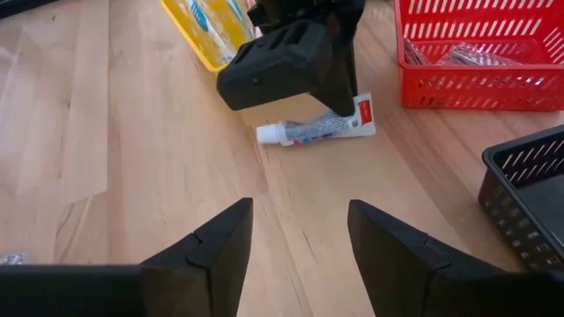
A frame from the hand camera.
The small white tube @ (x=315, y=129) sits 23.4 cm from the camera.
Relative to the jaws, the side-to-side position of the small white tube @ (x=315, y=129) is 1.8 cm right.
